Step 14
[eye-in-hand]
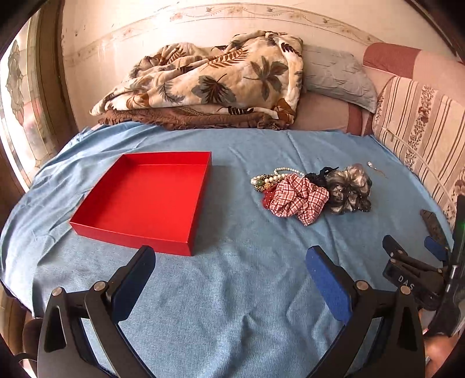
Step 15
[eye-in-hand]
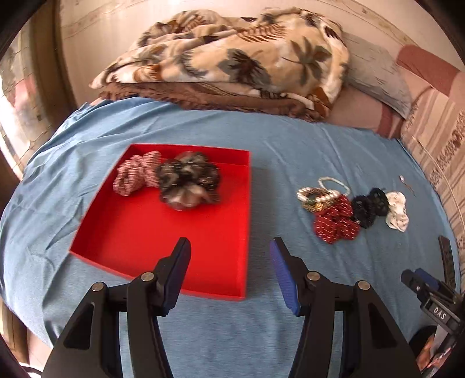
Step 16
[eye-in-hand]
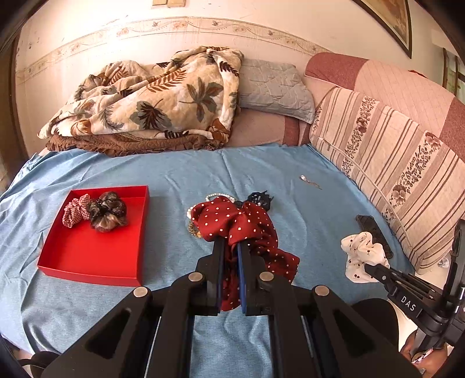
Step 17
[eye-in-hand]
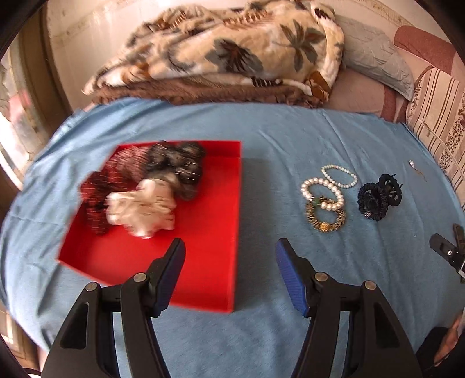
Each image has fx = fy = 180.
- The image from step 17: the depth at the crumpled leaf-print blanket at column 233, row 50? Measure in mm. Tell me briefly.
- 331 mm.
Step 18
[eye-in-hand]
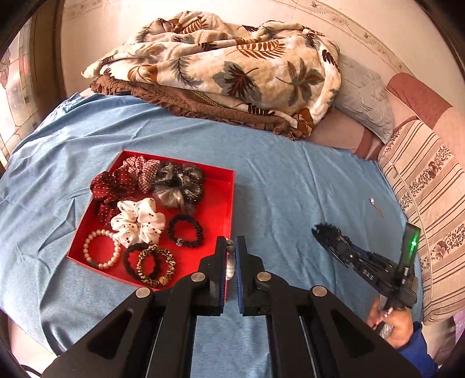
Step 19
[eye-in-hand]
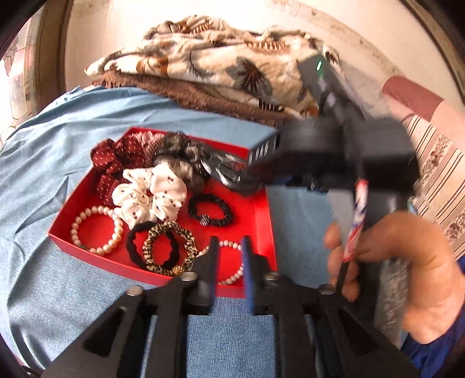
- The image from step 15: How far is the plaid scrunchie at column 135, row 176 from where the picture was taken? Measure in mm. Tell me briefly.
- Maybe 257 mm.
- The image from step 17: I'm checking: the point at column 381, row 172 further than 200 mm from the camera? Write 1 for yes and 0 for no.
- 1
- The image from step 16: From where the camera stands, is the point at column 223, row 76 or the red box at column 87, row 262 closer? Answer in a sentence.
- That's the red box at column 87, row 262.
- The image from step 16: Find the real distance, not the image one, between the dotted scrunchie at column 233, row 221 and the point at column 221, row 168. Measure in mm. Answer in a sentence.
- I'd say 443 mm.
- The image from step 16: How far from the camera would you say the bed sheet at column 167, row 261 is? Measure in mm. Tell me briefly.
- Around 291 mm.
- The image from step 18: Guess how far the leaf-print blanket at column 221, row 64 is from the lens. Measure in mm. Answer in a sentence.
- It's roughly 390 mm from the lens.
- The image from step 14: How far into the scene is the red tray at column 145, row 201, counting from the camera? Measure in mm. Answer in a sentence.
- The red tray at column 145, row 201 sits about 314 mm away.
